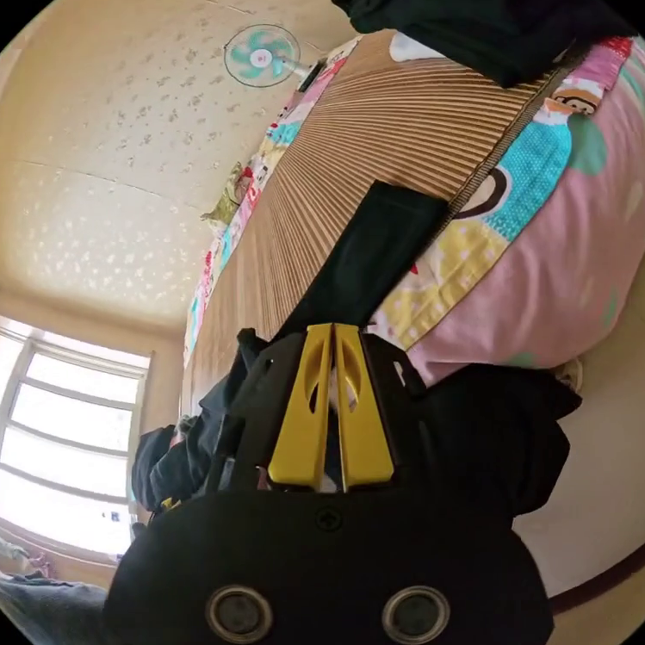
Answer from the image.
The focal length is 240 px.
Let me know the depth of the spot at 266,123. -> 107.1 centimetres
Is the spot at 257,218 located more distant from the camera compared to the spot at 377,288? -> yes
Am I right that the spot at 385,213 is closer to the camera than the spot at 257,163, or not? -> yes
